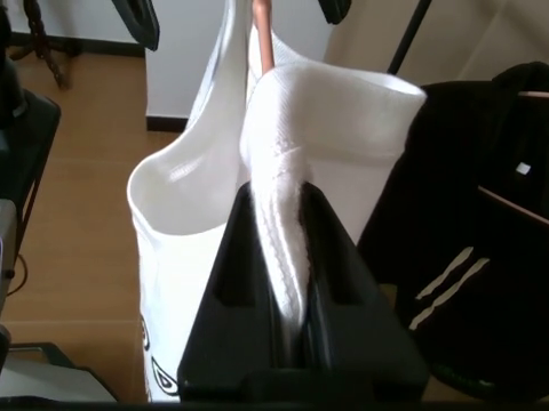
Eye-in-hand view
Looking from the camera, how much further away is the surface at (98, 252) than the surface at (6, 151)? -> approx. 85 centimeters
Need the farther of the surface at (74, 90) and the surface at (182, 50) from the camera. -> the surface at (74, 90)
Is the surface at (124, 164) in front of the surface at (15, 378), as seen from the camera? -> no
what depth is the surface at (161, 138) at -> approx. 174 centimeters
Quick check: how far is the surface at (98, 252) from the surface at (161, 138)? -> approx. 68 centimeters
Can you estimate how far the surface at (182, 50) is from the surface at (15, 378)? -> approx. 129 centimeters
